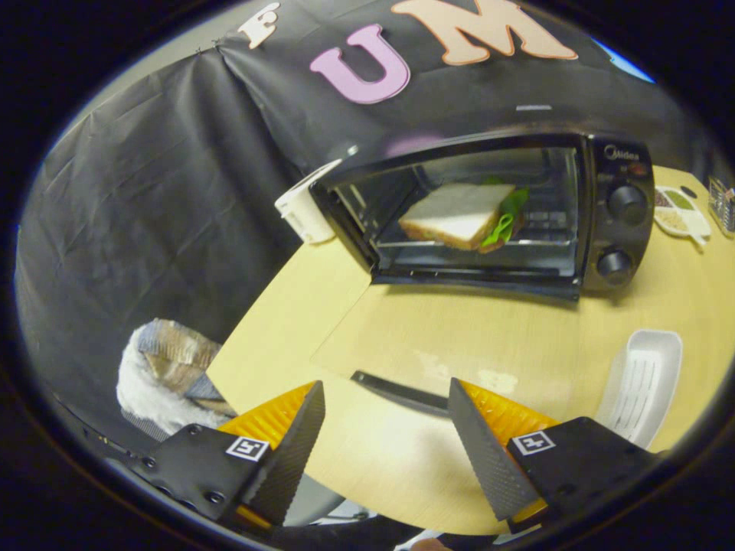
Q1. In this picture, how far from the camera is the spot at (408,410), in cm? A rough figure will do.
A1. 23 centimetres.

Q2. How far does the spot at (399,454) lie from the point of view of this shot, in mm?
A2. 195 millimetres.

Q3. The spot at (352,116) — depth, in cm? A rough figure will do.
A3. 64 centimetres.

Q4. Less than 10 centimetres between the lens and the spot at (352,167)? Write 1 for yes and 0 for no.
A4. 0

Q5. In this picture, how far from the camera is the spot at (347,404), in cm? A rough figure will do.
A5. 27 centimetres.

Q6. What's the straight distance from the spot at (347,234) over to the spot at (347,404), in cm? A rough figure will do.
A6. 24 centimetres.

